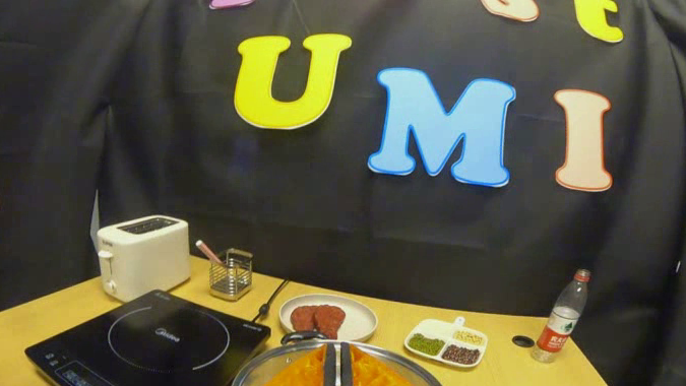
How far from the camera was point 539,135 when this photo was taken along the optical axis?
721mm

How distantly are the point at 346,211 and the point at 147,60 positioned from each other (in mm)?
903

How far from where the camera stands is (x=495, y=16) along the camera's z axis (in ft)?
2.403

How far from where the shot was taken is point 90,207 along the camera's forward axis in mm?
860

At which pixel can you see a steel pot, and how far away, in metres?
(258, 370), 0.357 metres

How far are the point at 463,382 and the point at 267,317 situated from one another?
41.6cm

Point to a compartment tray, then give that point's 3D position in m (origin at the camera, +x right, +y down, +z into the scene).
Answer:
[446,342], at (0.206, 0.332, 0.557)

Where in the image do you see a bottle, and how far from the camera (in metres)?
(563, 315), 0.469 metres

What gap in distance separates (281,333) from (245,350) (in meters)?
0.153

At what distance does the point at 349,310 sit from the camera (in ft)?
2.271

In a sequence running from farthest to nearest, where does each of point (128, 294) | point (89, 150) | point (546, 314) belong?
point (89, 150)
point (546, 314)
point (128, 294)

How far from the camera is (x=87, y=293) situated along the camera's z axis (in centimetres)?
51.7

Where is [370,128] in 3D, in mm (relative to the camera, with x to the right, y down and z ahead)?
(71, -189, 822)

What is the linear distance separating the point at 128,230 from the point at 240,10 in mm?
836

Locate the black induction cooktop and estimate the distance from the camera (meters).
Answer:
[149, 354], 0.345 meters

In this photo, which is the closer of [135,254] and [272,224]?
[135,254]

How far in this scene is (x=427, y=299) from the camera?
31.63 inches

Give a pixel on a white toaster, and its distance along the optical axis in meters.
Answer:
(142,254), 0.550 meters

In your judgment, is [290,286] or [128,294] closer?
[128,294]

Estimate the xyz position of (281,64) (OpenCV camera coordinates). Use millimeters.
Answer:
(-177, -424, 867)

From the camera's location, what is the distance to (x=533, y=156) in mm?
728

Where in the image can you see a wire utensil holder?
[231,274]

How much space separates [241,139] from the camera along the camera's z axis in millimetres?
886
